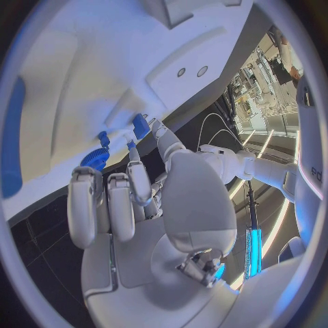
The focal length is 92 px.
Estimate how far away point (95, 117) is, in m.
0.084
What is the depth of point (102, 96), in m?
0.068
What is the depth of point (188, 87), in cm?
14.9
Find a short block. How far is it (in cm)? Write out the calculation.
Location: (140, 125)
Opposite edges: (135, 116), (145, 137)
Size in pixels = sqrt((145 - 135)^2 + (137 - 116)^2) = 23 px
Real size: about 3.1 cm
Depth = focal length * real size / size in pixels = 92 * 3.1 / 23 = 12.4 cm
